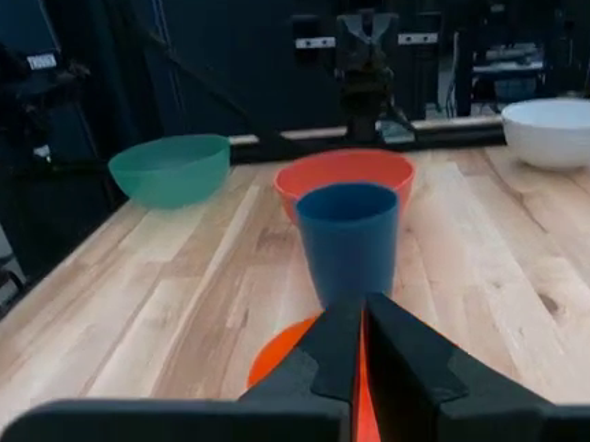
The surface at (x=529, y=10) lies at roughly 95.2 inches from the camera.
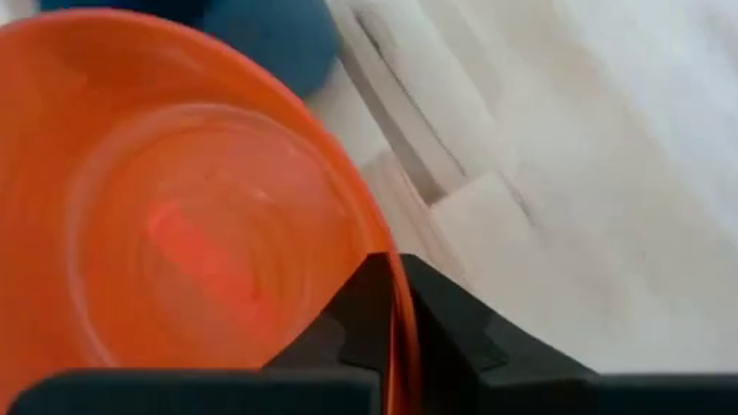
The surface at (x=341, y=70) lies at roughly 8.6 inches from the camera.
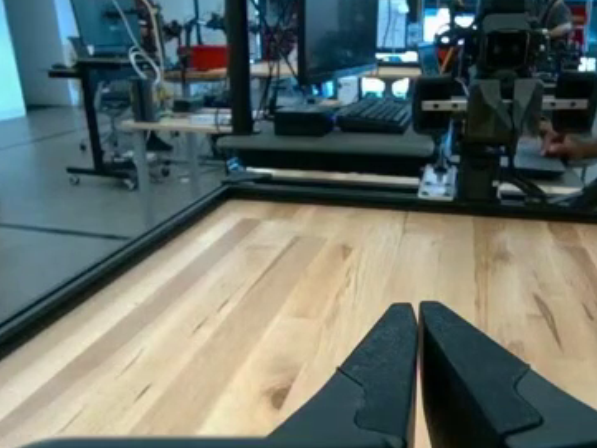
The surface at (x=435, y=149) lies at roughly 41.8 inches from the camera.
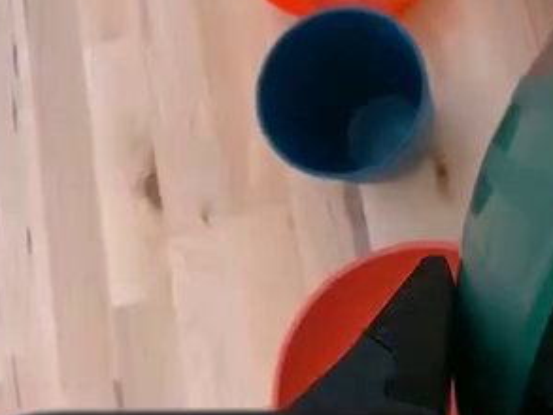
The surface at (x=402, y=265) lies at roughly 11.4 inches from the camera.
